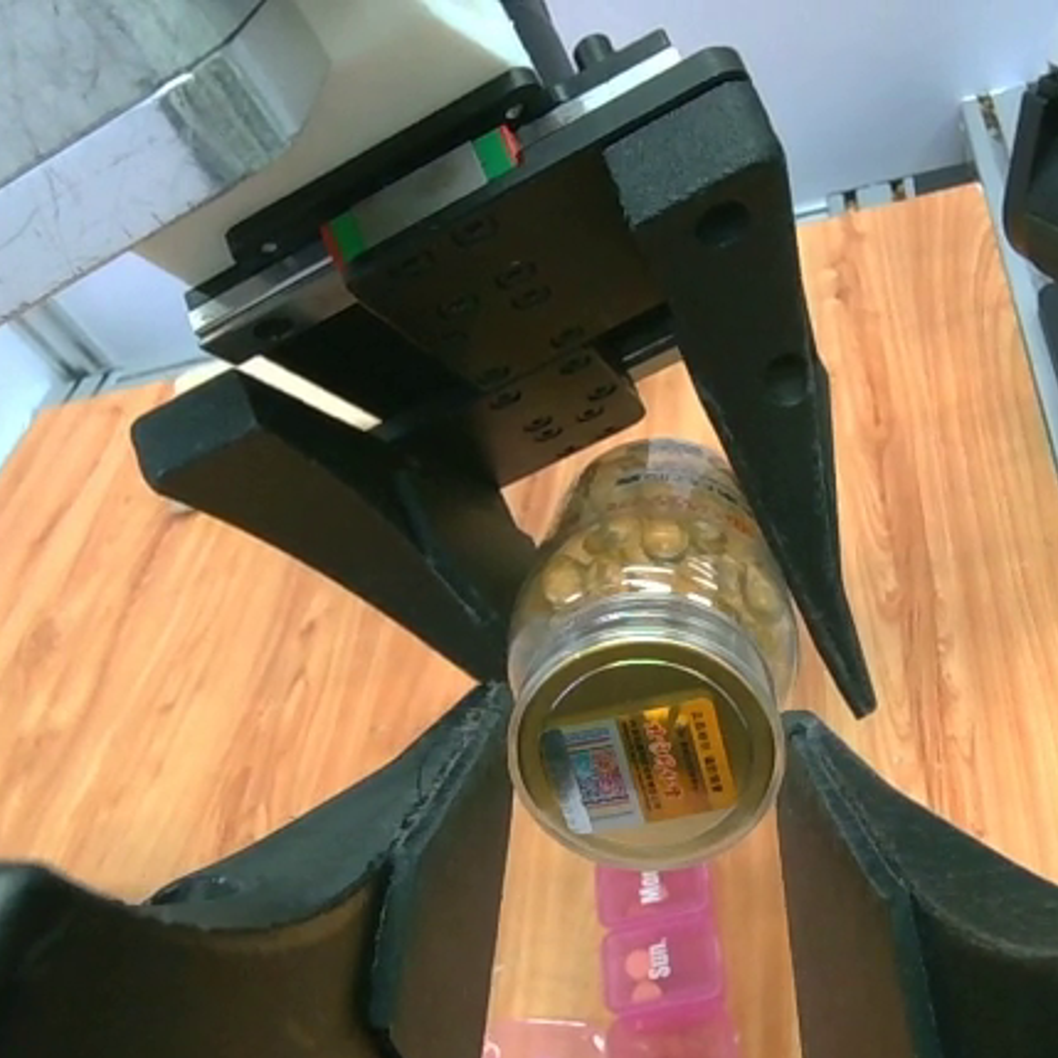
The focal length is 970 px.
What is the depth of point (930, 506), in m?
0.422
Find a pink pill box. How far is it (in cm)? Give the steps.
Pixel: (657, 963)
Opposite edges: (604, 970), (721, 954)
Apparent size = sqrt((721 - 604)**2 + (970 - 954)**2) = 118 px
Real size ~ 4.0 cm
Depth = focal length * real size / apparent size = 970 * 4.0 / 118 = 32.9 cm
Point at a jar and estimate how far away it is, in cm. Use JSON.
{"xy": [652, 654], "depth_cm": 13.2}
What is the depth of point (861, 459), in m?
0.452
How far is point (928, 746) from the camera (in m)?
0.354
